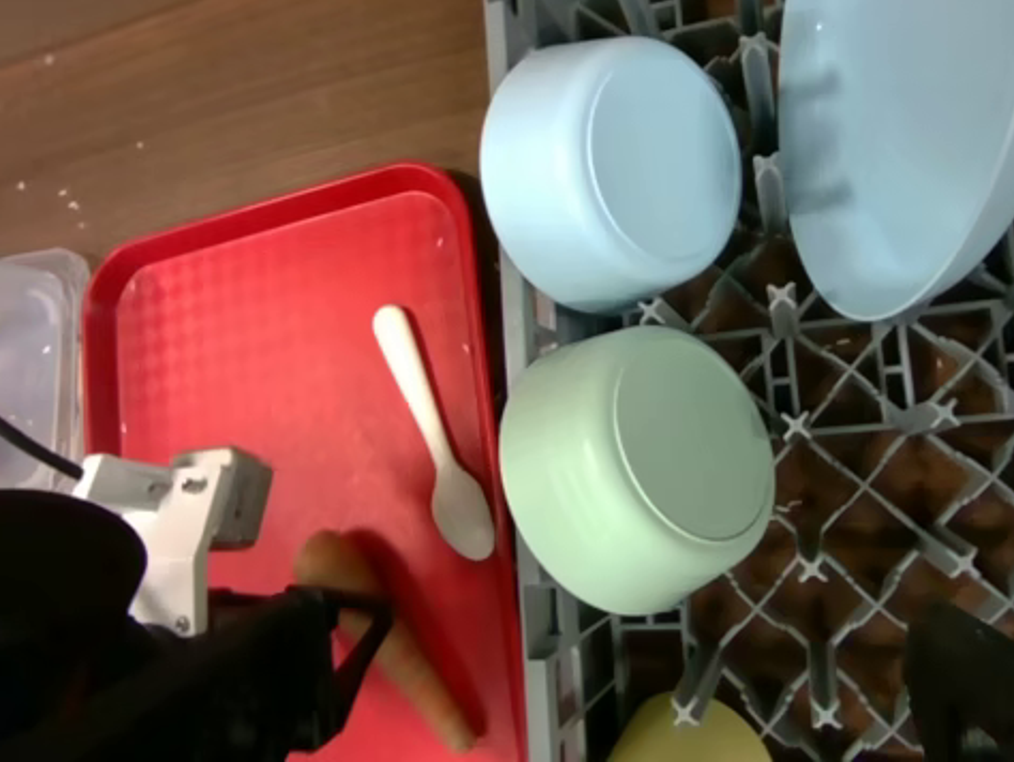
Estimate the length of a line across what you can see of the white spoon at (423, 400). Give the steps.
Actual size ≈ 15.5 cm
Endpoints: (392, 306), (477, 560)
Size in pixels = √((477 − 392)² + (560 − 306)²) = 268 px
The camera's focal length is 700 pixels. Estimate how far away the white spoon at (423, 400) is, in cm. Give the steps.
Depth = focal length × actual size / size in pixels = 700 × 15.5 / 268 = 40.5 cm
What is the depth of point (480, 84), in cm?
42.2
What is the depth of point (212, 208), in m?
0.469
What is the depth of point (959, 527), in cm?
31.8
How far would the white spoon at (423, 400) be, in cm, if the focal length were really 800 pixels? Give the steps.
Depth = focal length × actual size / size in pixels = 800 × 15.5 / 268 = 46.3 cm
